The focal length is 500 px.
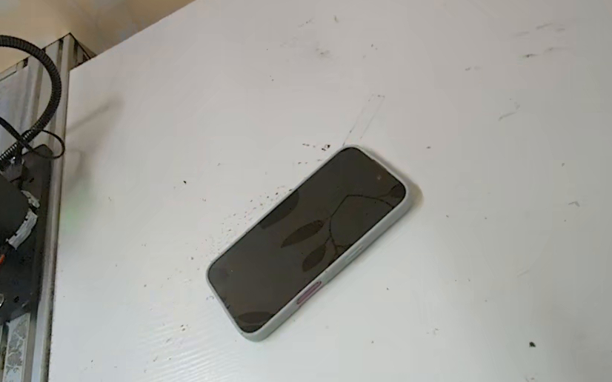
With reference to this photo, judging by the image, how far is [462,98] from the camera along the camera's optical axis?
0.397m

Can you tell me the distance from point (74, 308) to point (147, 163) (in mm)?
145

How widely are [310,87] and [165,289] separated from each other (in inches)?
8.30

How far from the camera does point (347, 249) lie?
1.109 ft

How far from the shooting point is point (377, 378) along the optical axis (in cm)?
29.1

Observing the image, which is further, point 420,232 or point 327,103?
point 327,103

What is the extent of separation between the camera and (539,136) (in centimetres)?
35.6

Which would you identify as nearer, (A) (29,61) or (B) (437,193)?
(B) (437,193)

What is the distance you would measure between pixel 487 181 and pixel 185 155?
26.1 centimetres

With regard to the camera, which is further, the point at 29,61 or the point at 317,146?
the point at 29,61

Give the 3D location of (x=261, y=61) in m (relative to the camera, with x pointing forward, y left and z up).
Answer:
(0.504, 0.046, 0.119)

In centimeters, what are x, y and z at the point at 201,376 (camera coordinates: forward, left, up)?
(32.6, 7.2, -12.0)

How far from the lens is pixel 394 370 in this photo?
0.956ft

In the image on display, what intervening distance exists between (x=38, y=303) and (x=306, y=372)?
0.258m

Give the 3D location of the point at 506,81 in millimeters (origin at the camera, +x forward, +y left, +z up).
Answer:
(394, -146, 74)

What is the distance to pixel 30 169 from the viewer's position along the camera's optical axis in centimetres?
50.9

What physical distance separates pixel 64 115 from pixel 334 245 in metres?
0.398

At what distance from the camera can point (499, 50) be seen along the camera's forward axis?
1.354ft

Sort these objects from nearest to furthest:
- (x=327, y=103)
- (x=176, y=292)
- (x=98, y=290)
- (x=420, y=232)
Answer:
(x=420, y=232)
(x=176, y=292)
(x=98, y=290)
(x=327, y=103)

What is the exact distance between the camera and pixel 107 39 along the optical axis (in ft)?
2.303

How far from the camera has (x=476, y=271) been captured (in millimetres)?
312

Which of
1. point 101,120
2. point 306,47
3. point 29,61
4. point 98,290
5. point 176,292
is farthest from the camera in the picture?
point 29,61

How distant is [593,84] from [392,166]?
142 mm
